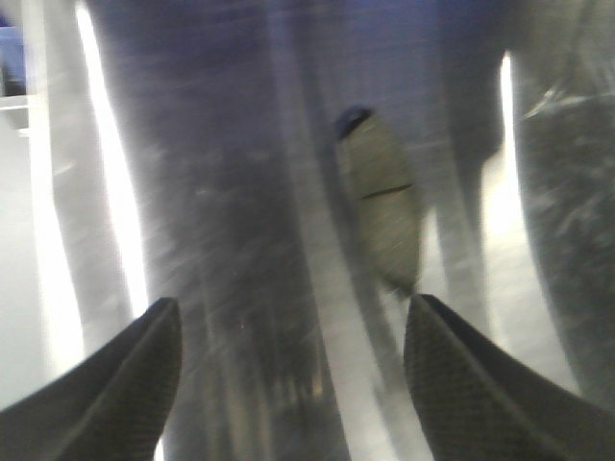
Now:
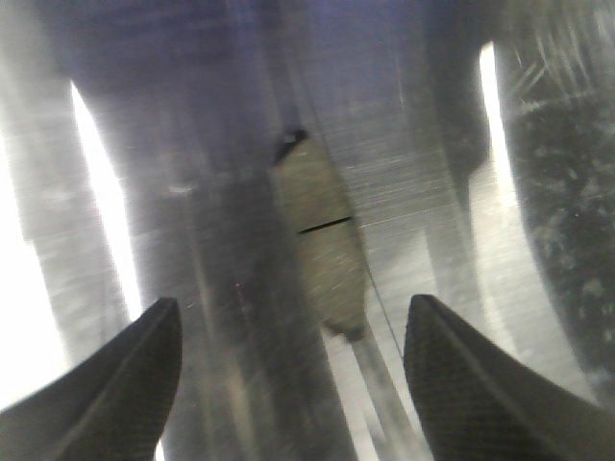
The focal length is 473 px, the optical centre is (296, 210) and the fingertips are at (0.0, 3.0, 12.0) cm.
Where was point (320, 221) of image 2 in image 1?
[383, 187]
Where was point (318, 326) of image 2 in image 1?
[378, 280]
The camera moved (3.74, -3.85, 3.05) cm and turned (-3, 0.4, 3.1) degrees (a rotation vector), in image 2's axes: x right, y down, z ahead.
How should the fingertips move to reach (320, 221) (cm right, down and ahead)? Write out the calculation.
Same point in image 1: (383, 187)
Lens distortion: small
Corrected for the turn = (383, 187) rotated by (3, -0.4, -3.1) degrees = (378, 158)
Disparity in y = 158 - 221 = -63 px
Pixels from centre = 158 - 210 = -52 px
Depth = (focal length · move down - pixels from centre · move ahead) / disparity = (473 · (-3.85) - (-52) · 3.05) / (-63) = (-1821.05 - (-158.6)) / (-63) = -1662.45 / (-63) = 26.4 cm
Right of the camera = (x - centre x) · depth / focal length = (320 - 296) · 26.4 / 473 = 1.3 cm
Down from the camera = (y - centre y) · depth / focal length = (221 - 210) · 26.4 / 473 = 0.6 cm
From the fingertips = (right, down, depth) - fingertips = (1.3, 0.6, 26.4) - (0.0, 3.0, 12.0) = (1.3, -2.4, 14.4) cm
Between the fingers? no
